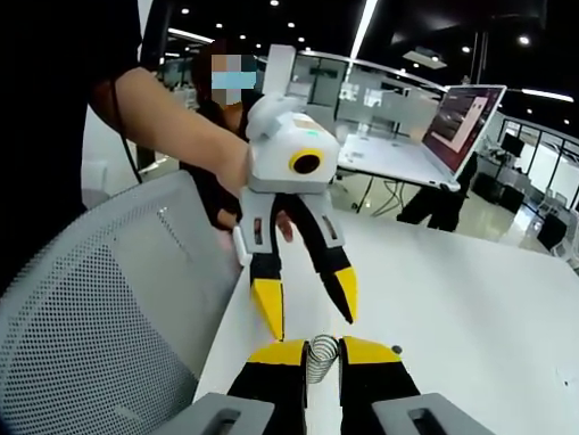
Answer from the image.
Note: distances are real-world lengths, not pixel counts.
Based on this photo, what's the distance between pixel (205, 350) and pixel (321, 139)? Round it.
0.26 metres
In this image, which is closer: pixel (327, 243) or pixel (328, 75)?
pixel (327, 243)
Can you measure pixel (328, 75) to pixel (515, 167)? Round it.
4.60 metres
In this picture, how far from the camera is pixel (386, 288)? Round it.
0.35 metres
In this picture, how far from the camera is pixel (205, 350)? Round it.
0.24 metres
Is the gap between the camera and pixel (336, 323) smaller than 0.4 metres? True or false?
true
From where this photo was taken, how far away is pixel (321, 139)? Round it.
0.18 metres
